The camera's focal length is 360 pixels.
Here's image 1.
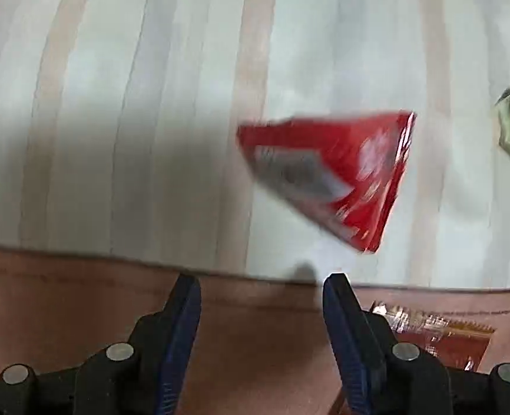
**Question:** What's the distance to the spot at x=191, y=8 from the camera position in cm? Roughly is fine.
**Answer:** About 14 centimeters from the camera.

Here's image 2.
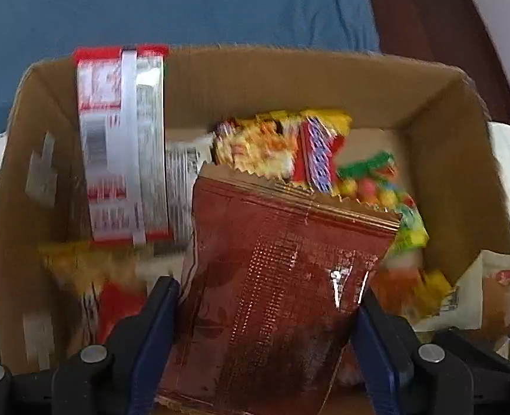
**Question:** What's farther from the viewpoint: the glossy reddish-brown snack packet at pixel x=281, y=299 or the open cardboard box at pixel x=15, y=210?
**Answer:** My answer is the open cardboard box.

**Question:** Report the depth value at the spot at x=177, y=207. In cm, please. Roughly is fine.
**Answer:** Depth: 25 centimeters.

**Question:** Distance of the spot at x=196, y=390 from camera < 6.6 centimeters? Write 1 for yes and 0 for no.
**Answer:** 0

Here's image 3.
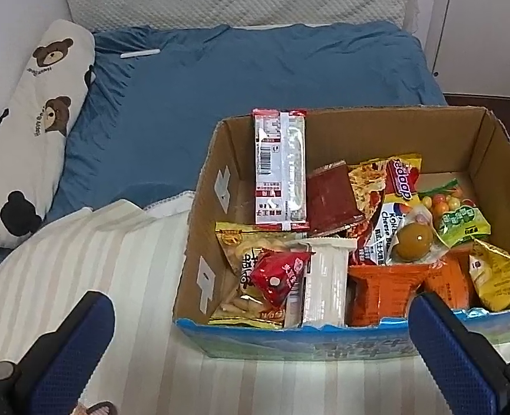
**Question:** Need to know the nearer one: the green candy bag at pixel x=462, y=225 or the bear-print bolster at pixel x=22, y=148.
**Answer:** Going with the green candy bag.

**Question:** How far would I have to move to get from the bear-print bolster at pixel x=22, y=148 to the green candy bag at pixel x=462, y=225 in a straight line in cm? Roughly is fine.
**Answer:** Around 97 centimeters.

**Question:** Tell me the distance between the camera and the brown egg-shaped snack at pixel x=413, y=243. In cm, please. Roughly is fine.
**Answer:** The brown egg-shaped snack at pixel x=413, y=243 sits about 32 centimeters away.

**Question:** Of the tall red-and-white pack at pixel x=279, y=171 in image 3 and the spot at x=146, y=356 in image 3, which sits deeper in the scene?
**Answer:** The tall red-and-white pack at pixel x=279, y=171 in image 3, by depth.

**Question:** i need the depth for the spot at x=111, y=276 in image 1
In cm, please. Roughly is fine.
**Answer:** Looks like 14 centimeters.

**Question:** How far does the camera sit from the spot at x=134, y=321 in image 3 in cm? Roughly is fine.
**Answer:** The depth is 34 centimeters.

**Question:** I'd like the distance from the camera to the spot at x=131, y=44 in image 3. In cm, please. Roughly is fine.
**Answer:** I'd say 118 centimeters.

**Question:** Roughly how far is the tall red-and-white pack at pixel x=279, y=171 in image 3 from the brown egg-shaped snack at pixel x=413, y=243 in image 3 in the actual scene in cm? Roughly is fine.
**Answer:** 15 centimeters

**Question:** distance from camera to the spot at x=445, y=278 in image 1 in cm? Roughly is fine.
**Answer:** Roughly 14 centimeters.

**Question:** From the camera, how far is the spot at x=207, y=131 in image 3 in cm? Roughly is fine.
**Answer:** Estimated at 94 centimeters.

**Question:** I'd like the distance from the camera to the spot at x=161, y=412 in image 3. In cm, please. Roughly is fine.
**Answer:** It's about 29 centimeters away.

